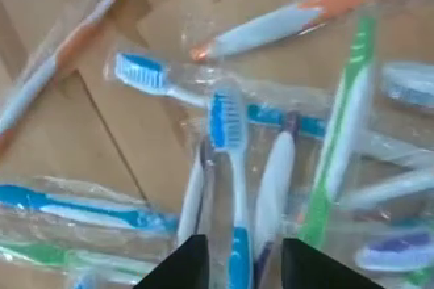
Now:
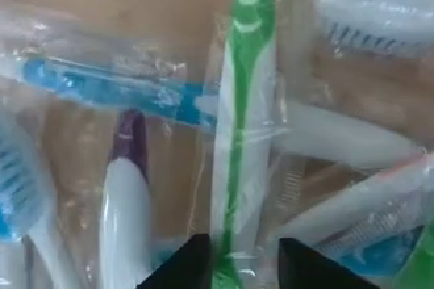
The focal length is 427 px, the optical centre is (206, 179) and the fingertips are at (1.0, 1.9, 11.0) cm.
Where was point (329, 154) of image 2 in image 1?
[389, 157]
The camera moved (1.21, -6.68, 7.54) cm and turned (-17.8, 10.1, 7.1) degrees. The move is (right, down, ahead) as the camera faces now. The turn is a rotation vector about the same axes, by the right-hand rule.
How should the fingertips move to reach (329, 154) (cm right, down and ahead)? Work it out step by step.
Match in image 1: (389, 157)
Lens distortion: small
Corrected for the turn = (389, 157) rotated by (17.8, -10.1, -7.1) degrees = (302, 4)
Disparity in y = 4 - 154 = -150 px
Pixels from centre = 4 - 179 = -175 px
Depth = (focal length * move down - pixels from centre * move ahead) / disparity = (427 * (-6.68) - (-175) * 7.54) / (-150) = (-2852.36 - (-1319.5)) / (-150) = -1532.86 / (-150) = 10.2 cm
Right of the camera = (x - centre x) * depth / focal length = (329 - 206) * 10.2 / 427 = 2.9 cm
Down from the camera = (y - centre y) * depth / focal length = (154 - 179) * 10.2 / 427 = -0.6 cm
Offset = (right, down, depth) - fingertips = (2.9, -0.6, 10.2) - (1.0, 1.9, 11.0) = (1.9, -2.5, -0.8) cm
Would the fingertips close on that exact spot? no
